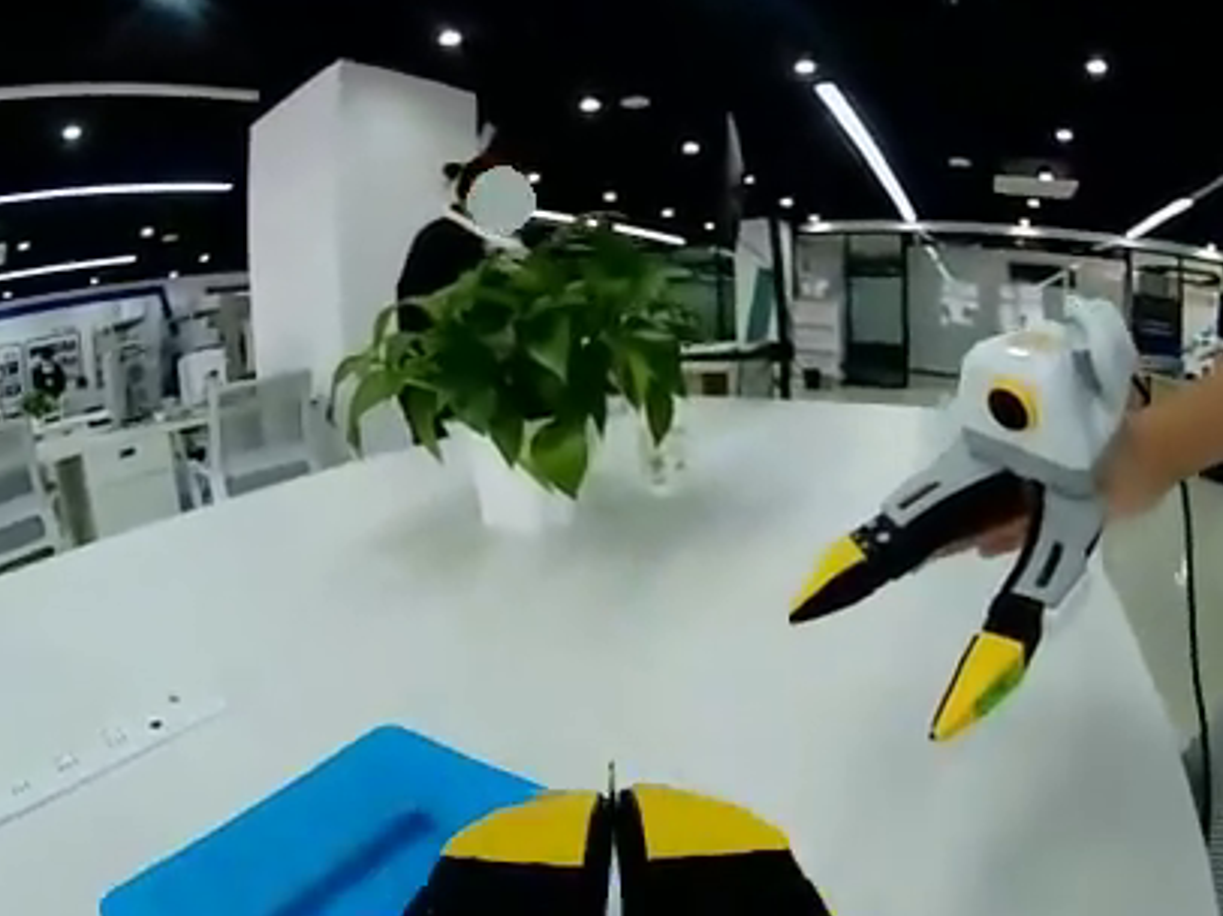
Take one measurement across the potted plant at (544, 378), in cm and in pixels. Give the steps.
True size ≈ 31.5 cm
Endpoints: (417, 441), (686, 310)
Size in pixels = √((686 - 417)² + (441 - 310)²) = 299 px
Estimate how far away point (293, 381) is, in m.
2.40
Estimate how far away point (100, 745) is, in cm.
29.4
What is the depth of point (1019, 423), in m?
0.23
